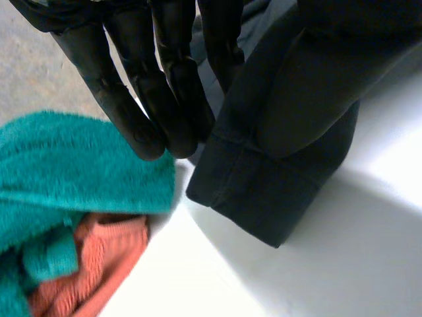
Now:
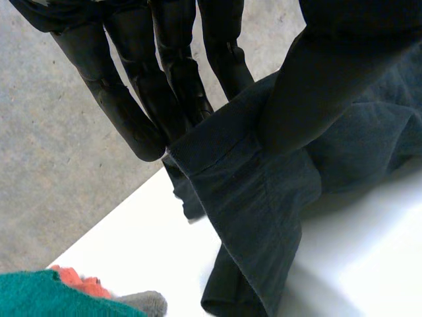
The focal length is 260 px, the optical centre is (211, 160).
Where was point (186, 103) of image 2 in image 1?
moved
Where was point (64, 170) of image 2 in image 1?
[59, 76]
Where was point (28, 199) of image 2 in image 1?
[28, 109]
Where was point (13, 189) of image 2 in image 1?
[10, 98]
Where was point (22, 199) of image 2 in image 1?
[23, 109]
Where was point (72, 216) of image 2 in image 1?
hidden
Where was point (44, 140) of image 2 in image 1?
[30, 41]
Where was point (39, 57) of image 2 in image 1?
out of view
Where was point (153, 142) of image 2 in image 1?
on the gripper
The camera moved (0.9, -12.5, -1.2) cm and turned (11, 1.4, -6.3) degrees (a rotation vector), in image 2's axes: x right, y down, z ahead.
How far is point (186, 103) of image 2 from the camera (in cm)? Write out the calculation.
In image 1: it moved, so can't triangulate
Estimated depth ~ 13.6 cm
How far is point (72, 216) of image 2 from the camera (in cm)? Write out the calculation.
In image 1: hidden, so can't triangulate
Estimated depth ~ 58.3 cm
